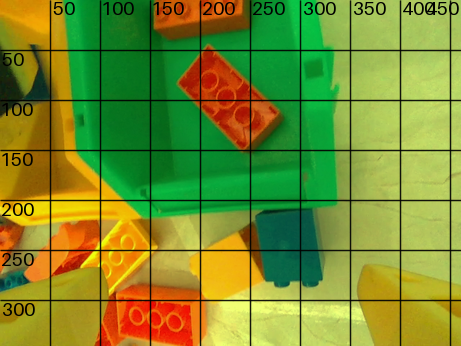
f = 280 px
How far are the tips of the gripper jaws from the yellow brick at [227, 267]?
approx. 7.7 cm
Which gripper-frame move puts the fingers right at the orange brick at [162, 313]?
4.7 cm left; 10.3 cm down; 6.6 cm forward
